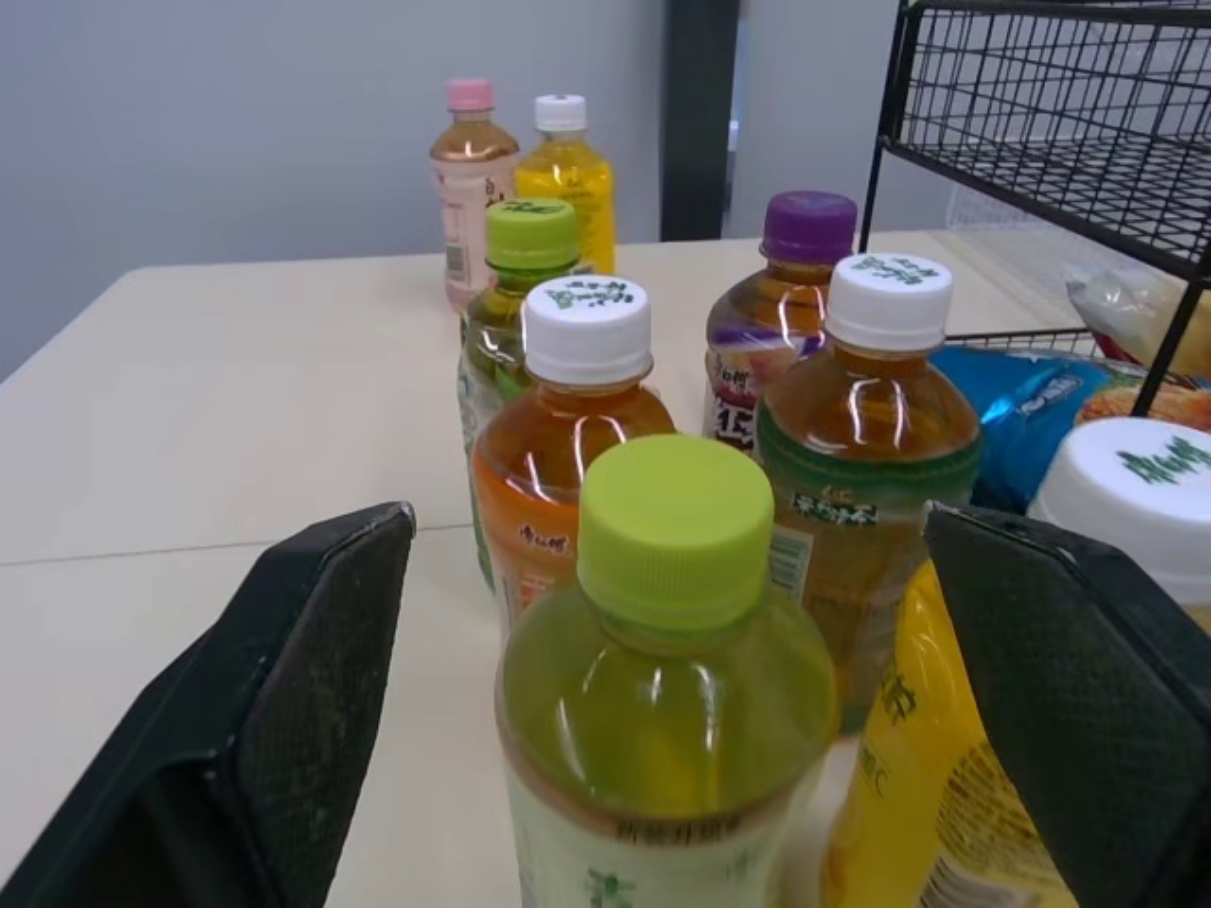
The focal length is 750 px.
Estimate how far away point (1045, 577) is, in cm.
7.5
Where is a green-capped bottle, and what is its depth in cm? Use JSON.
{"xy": [666, 698], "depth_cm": 11.5}
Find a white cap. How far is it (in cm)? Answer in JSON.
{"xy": [587, 322], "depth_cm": 16.6}
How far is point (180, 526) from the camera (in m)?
0.352
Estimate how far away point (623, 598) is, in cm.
11.0
